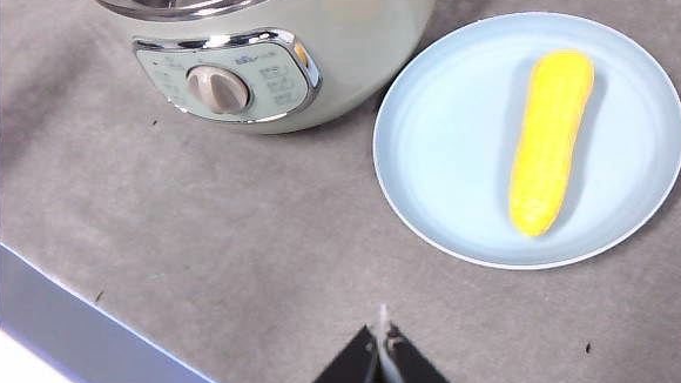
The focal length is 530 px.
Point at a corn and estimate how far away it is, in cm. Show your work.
Position in the image: (548, 141)
Edge pixels: (520, 135), (573, 148)
Apparent size = sqrt((573 - 520)**2 + (148 - 135)**2) = 55 px
Actual size ~ 3.4 cm
Distance from the camera = focal length * actual size / apparent size = 530 * 3.4 / 55 = 32.8 cm
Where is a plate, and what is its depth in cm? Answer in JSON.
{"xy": [440, 141], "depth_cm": 38.7}
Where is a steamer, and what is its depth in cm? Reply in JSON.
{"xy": [260, 37], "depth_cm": 31.8}
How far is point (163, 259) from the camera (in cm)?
40.3
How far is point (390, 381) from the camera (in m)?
0.102
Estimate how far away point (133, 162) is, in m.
0.450
